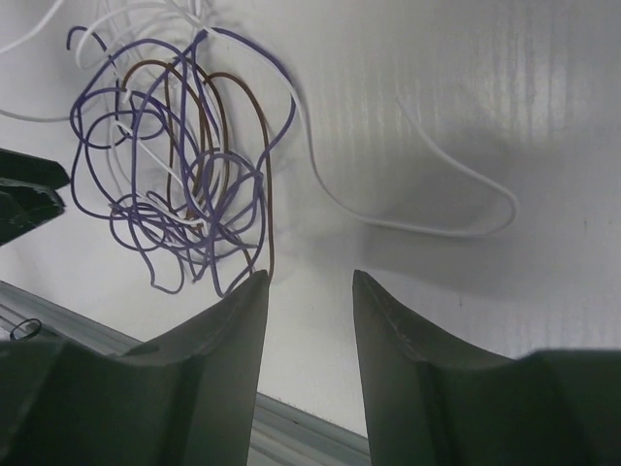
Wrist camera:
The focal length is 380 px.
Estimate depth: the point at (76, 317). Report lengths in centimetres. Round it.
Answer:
about 40 centimetres
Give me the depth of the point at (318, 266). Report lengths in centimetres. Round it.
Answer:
about 17 centimetres
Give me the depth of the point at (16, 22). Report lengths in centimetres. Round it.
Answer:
about 26 centimetres
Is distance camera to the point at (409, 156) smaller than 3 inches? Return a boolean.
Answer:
false
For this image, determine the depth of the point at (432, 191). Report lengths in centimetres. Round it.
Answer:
about 13 centimetres
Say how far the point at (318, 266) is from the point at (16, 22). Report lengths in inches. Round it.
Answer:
about 11 inches
